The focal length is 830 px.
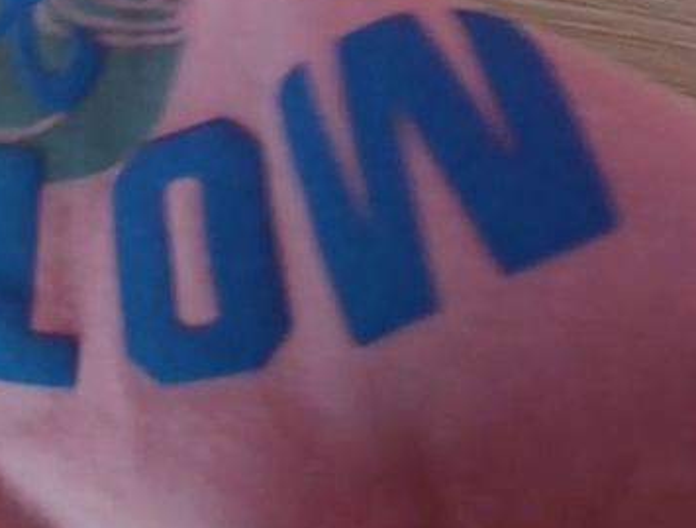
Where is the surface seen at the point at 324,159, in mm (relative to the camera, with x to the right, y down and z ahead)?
(-2, -10, 79)

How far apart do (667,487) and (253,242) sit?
0.155 ft

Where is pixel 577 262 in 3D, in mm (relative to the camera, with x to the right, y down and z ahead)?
(21, 0, 74)

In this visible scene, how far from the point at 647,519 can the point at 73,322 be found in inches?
2.43

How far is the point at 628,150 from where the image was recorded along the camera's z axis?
0.240 ft

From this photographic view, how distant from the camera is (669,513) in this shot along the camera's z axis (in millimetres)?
75

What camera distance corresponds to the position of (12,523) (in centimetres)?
8.5

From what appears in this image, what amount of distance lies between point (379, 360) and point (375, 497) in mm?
14

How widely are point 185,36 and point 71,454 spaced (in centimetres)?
4.6

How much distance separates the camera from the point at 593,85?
7.4 centimetres

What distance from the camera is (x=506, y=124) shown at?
7.5 centimetres

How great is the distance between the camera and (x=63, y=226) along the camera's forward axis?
0.084 m

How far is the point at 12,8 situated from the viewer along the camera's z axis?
84 mm

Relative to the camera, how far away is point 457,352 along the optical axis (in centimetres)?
7.7

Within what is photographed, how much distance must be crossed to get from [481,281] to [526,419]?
0.014 meters

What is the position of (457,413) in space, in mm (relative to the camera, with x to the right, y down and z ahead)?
(10, 14, 78)

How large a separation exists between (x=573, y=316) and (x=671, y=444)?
1.6 centimetres

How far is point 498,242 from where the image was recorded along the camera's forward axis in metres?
0.075
